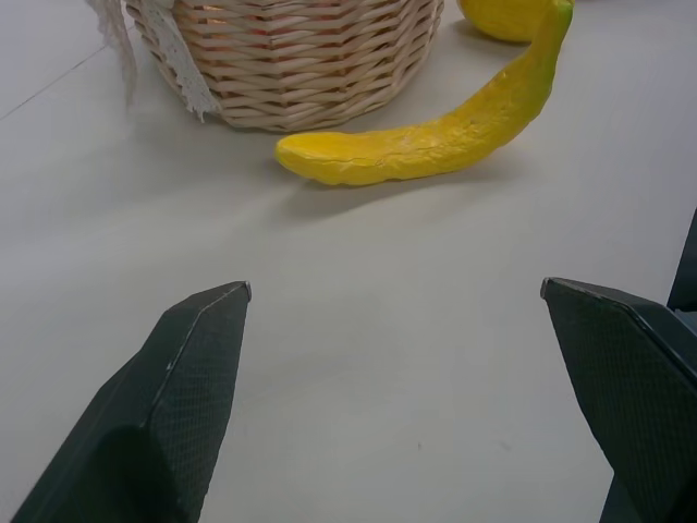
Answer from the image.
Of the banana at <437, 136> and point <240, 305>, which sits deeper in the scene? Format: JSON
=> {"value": "banana at <437, 136>"}
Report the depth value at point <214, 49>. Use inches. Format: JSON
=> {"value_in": 8.8}
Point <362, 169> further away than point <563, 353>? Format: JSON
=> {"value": true}
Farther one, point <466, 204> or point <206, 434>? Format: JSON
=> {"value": "point <466, 204>"}
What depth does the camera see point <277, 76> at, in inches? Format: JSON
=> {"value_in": 9.2}
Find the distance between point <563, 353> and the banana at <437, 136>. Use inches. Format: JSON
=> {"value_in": 6.4}
